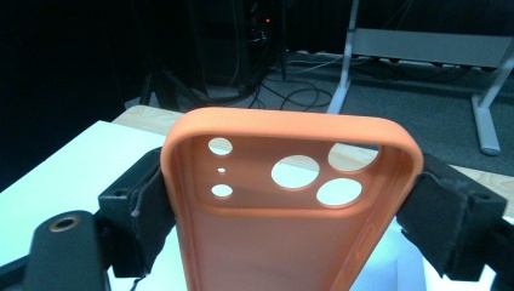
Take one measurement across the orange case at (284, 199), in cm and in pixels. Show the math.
Physical size ≈ 7.1 cm
Opposite edges: (170, 199), (403, 199)
Size in pixels = 403 - 170 = 233 px
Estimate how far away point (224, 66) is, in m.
1.60
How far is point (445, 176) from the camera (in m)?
0.07
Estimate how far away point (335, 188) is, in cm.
37.3
